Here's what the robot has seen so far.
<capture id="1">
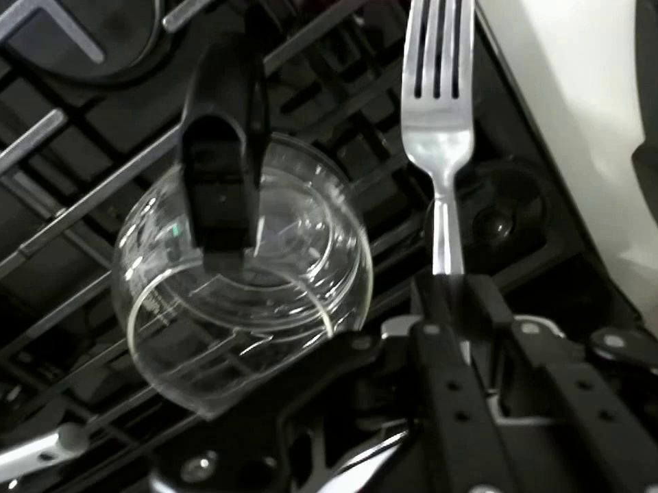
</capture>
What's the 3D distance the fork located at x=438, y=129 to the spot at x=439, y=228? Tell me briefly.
The distance is about 36 mm.
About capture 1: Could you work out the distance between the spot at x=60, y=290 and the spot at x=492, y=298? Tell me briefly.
approx 386 mm
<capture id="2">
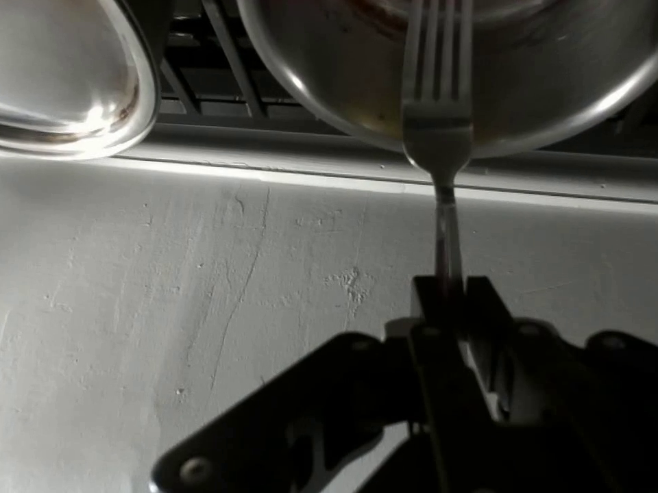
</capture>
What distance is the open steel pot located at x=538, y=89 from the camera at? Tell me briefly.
I'd say 226 mm.
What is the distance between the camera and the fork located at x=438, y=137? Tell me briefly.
The camera is 175 mm from the fork located at x=438, y=137.
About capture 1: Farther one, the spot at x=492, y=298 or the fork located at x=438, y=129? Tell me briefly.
The fork located at x=438, y=129 is the more distant one.
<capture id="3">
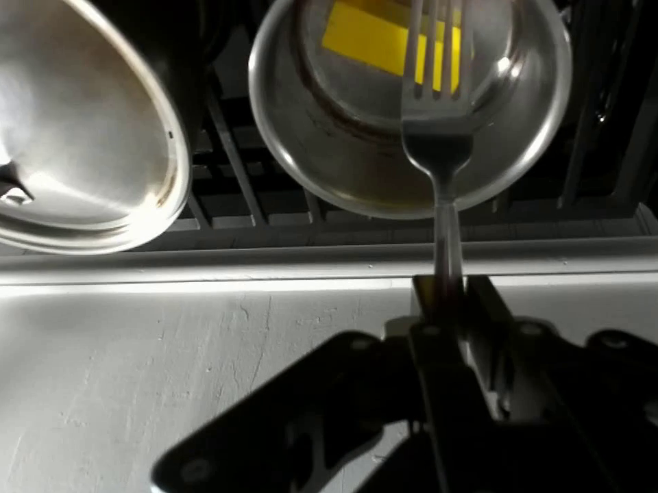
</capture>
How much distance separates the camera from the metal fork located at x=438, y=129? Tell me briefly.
Estimated at 177 mm.
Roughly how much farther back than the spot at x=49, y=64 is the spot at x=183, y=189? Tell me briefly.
53 mm.
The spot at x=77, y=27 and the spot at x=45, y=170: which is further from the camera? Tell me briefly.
Probably the spot at x=45, y=170.
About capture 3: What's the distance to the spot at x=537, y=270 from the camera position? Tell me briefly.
477 mm, roughly.
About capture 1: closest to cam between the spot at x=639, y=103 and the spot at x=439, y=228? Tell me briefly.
the spot at x=439, y=228
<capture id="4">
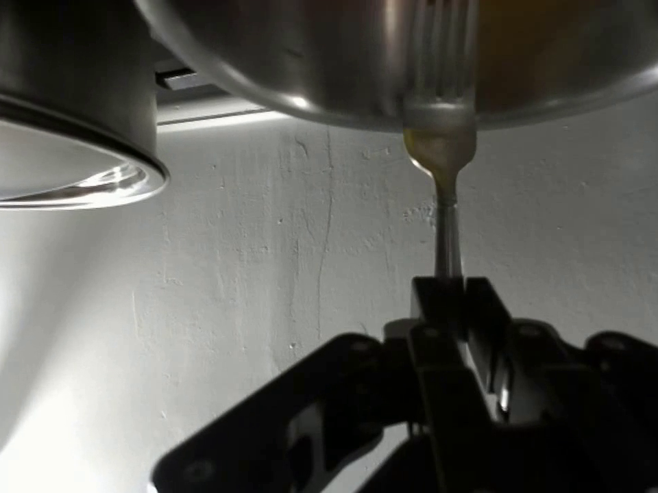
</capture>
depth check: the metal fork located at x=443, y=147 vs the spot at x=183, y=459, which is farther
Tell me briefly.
The metal fork located at x=443, y=147 lies farther out.
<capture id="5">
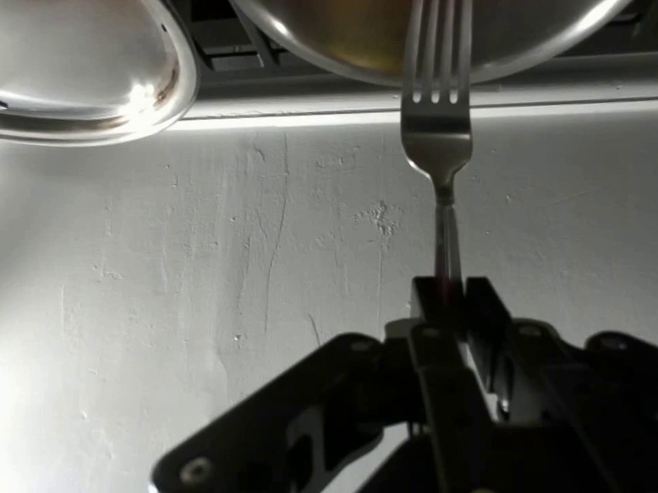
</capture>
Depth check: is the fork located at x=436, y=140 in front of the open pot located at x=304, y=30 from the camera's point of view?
yes
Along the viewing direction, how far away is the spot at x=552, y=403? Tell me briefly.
93 mm, roughly.
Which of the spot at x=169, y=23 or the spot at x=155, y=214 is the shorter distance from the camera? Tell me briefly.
I'd say the spot at x=169, y=23.
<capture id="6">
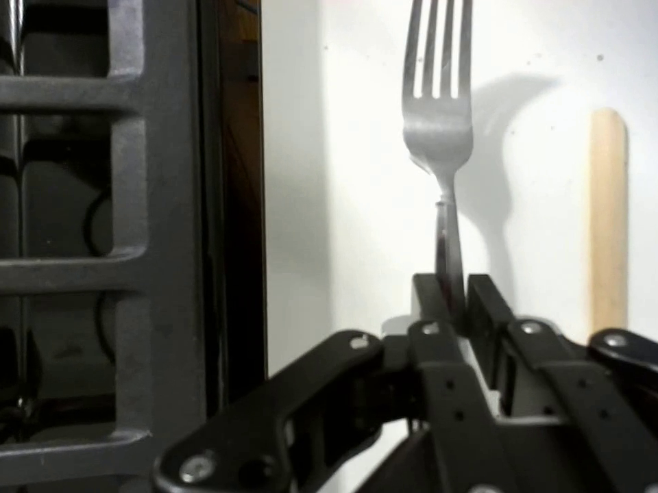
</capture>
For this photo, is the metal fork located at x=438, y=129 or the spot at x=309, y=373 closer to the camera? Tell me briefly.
That would be the spot at x=309, y=373.
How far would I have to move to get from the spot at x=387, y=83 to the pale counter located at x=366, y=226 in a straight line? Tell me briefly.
My estimate is 55 mm.
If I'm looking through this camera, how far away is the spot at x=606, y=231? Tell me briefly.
194 mm or so.
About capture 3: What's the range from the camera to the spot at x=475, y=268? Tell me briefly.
Around 490 mm.
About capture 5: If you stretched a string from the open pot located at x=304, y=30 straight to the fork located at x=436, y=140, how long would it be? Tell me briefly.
My estimate is 89 mm.
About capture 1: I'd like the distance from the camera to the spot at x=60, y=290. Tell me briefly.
The camera is 426 mm from the spot at x=60, y=290.
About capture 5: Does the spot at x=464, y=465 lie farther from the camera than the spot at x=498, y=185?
no
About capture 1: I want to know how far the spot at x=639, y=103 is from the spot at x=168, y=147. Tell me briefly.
355 mm or so.
